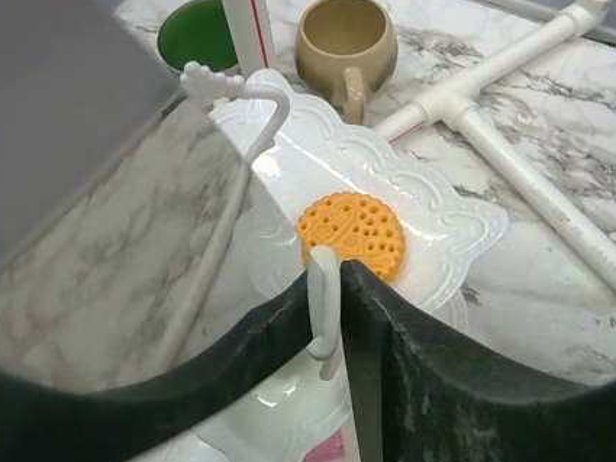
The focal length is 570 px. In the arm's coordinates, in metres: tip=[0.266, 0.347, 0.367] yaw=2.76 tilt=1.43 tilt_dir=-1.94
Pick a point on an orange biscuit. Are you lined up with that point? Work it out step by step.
Orange biscuit: at (348, 222)
Going straight down, the gripper lands at: (284, 368)
Offset right in the picture ≈ 0.031 m
Offset up in the picture ≈ 0.058 m
Picture right, in the arm's axes = (cos(yaw), sin(yaw)) = (cos(2.76), sin(2.76)) = (-0.928, 0.372)
Picture up, in the arm's axes = (-sin(yaw), cos(yaw)) = (-0.372, -0.928)
Move = offset right * picture right + offset up * picture up = 0.031 * (-0.928, 0.372) + 0.058 * (-0.372, -0.928) = (-0.050, -0.042) m
Target = tip + move = (0.266, 0.347) + (-0.050, -0.042) = (0.216, 0.305) m
Length of the move = sqrt((-0.050)^2 + (-0.042)^2) = 0.065 m
Lined up (within 0.02 m)? 0.065 >= 0.02, so no
